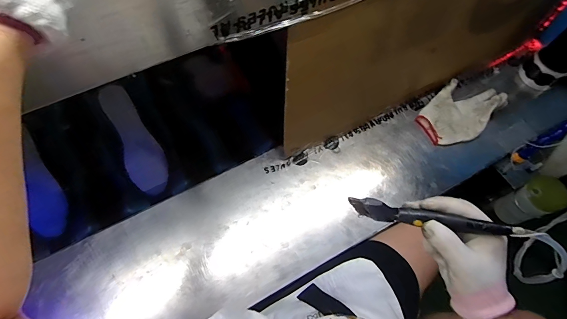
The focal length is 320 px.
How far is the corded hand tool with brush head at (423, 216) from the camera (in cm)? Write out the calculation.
Opposite edges: (348, 198), (523, 233)
Actual size: about 17.7 cm
Size in the image = sqrt((523 - 348)^2 + (233 - 198)^2) = 178 px
Depth = focal length * actual size / size in the image = 320 * 17.7 / 178 = 31.8 cm
